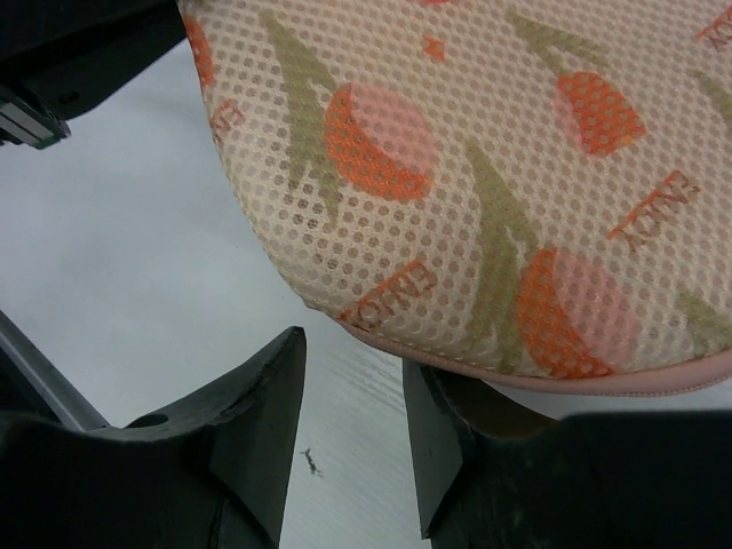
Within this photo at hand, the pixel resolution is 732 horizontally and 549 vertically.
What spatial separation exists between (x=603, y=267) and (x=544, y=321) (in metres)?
0.015

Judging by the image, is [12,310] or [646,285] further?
[12,310]

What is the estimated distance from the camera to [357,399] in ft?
0.702

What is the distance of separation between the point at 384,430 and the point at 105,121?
33.3cm

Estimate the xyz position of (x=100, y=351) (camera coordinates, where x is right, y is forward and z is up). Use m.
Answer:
(-0.194, 0.324, -0.053)

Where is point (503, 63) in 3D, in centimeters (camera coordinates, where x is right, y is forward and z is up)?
(2.8, 9.2, 4.4)

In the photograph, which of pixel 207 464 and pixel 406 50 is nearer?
pixel 207 464

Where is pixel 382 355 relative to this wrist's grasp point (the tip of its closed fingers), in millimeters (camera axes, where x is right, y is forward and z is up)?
(12, 61, -17)

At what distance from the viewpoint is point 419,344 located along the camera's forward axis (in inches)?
3.50

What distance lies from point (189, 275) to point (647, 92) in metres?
0.261

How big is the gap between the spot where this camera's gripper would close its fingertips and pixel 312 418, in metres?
0.094

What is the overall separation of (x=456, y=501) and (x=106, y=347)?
12.87 inches

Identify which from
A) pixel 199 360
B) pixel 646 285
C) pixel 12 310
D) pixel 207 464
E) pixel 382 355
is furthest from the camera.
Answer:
pixel 12 310

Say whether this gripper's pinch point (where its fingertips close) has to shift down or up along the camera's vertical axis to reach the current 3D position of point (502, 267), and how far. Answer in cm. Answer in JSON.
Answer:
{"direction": "up", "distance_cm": 2.1}

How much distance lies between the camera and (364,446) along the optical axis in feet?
0.686

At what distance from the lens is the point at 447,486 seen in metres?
0.064

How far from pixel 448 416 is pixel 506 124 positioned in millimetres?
57

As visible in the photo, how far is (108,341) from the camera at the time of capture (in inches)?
12.62

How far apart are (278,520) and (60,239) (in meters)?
0.369

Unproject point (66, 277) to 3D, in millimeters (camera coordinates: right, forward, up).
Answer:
(-243, 360, 0)

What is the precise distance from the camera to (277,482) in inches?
4.06

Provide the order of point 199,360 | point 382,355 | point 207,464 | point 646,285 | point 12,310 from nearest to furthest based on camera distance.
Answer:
point 207,464
point 646,285
point 382,355
point 199,360
point 12,310

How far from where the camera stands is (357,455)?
0.210 m

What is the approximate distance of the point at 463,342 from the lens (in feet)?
0.284

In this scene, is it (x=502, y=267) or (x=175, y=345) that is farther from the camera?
(x=175, y=345)

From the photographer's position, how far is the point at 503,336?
85mm

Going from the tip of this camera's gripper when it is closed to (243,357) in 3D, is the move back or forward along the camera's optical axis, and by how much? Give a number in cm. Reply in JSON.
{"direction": "forward", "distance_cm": 10.5}
